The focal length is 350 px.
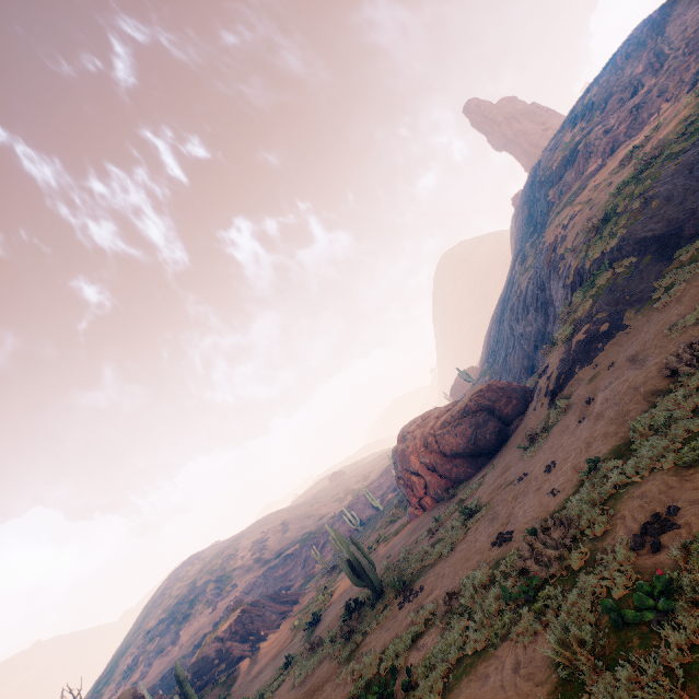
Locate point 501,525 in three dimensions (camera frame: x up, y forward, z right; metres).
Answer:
(-5.15, 10.21, 4.45)

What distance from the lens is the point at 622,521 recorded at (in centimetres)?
618

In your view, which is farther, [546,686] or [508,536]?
[508,536]

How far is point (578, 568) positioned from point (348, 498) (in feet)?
228

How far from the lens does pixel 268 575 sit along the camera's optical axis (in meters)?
55.2

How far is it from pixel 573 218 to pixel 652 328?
22.5 metres

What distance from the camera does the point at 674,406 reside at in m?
8.08

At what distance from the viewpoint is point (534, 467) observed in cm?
1233

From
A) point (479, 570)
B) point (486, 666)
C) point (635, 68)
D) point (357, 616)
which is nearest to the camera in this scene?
point (486, 666)

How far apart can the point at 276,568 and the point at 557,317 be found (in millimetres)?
54837

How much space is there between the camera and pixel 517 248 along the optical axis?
6243 cm

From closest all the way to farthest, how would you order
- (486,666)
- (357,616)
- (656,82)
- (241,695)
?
(486,666) < (357,616) < (241,695) < (656,82)

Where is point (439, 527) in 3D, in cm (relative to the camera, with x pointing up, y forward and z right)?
(-813, 1593, 410)

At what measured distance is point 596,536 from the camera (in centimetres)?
638

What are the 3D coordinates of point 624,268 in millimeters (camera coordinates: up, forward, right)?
(3916, 16928, 13313)

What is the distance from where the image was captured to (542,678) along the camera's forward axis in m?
4.72

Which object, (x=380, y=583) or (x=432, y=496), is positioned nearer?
(x=380, y=583)

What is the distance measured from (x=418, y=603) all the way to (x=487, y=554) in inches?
106

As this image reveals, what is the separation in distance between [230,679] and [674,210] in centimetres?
3837

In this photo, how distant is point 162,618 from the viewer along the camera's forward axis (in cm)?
6087

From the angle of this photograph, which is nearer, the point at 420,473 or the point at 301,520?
the point at 420,473

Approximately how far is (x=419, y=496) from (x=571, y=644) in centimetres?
1881

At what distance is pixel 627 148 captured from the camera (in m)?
32.6
